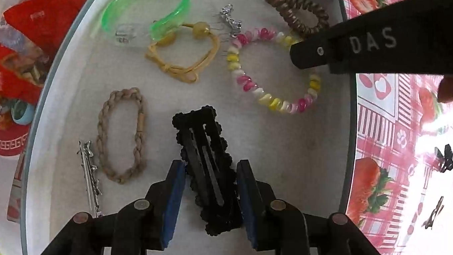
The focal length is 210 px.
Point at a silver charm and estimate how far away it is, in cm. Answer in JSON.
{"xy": [229, 18], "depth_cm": 15.4}
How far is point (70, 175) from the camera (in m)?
0.127
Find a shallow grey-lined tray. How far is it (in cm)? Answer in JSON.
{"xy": [309, 152], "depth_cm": 13.2}
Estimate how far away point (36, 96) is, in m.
0.284
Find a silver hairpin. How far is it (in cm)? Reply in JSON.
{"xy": [89, 175], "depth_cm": 12.3}
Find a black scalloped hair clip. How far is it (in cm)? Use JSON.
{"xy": [205, 161], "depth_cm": 12.3}
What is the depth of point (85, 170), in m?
0.124
